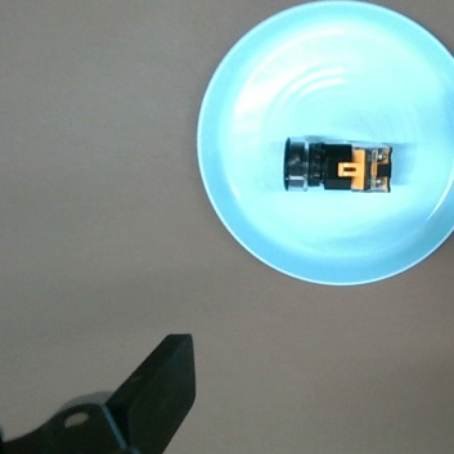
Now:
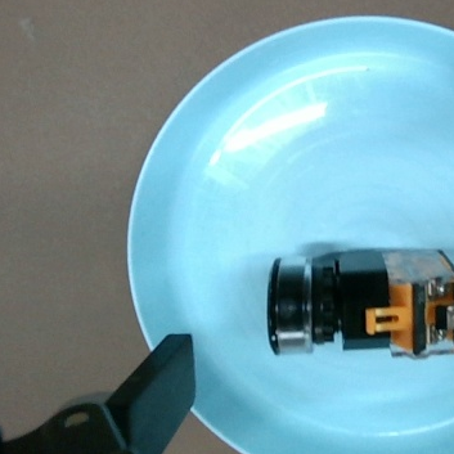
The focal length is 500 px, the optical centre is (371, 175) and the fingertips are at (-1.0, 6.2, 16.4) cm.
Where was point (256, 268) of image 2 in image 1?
[274, 149]
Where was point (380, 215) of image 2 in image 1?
[350, 121]
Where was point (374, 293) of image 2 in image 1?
[344, 154]
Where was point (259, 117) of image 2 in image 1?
[280, 57]
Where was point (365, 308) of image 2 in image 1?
[338, 162]
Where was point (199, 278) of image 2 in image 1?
[239, 154]
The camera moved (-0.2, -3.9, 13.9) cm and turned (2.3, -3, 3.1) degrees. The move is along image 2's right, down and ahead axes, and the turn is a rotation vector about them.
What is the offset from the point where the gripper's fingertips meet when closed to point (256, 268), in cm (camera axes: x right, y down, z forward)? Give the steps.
Match in image 1: (274, 149)
Lens distortion: small
With the camera's turn undone = (274, 149) rotated by (-2.3, 3, -3.1) degrees = (300, 174)
Disparity in y = 174 − 268 = -94 px
Pixels from centre = 174 − 175 = -1 px
Depth = (focal length × move down − pixels from centre × move ahead) / disparity = (500 × (-3.9) − (-1) × 13.9) / (-94) = (-1950 − (-13.9)) / (-94) = -1936.1 / (-94) = 20.6 cm
Right of the camera = (x − centre x) × depth / focal length = (256 − 371) × 20.6 / 500 = -4.7 cm
Down from the camera = (y − centre y) × depth / focal length = (268 − 175) × 20.6 / 500 = 3.8 cm
From the fingertips = (right, down, depth) − fingertips = (-4.7, 3.8, 20.6) − (-1.0, 6.2, 16.4) = (-3.7, -2.4, 4.2) cm
Between the fingers? no
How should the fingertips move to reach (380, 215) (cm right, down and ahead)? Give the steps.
Match in image 1: (350, 121)
Lens distortion: small
With the camera's turn undone = (350, 121) rotated by (-2.3, 3, -3.1) degrees = (374, 142)
Disparity in y = 142 − 215 = -73 px
Pixels from centre = 142 − 175 = -33 px
Depth = (focal length × move down − pixels from centre × move ahead) / disparity = (500 × (-3.9) − (-33) × 13.9) / (-73) = (-1950 − (-458.7)) / (-73) = -1491.3 / (-73) = 20.4 cm
Right of the camera = (x − centre x) × depth / focal length = (380 − 371) × 20.4 / 500 = 0.4 cm
Down from the camera = (y − centre y) × depth / focal length = (215 − 175) × 20.4 / 500 = 1.6 cm
From the fingertips = (right, down, depth) − fingertips = (0.4, 1.6, 20.4) − (-1.0, 6.2, 16.4) = (1.4, -4.6, 4.0) cm
Between the fingers? no
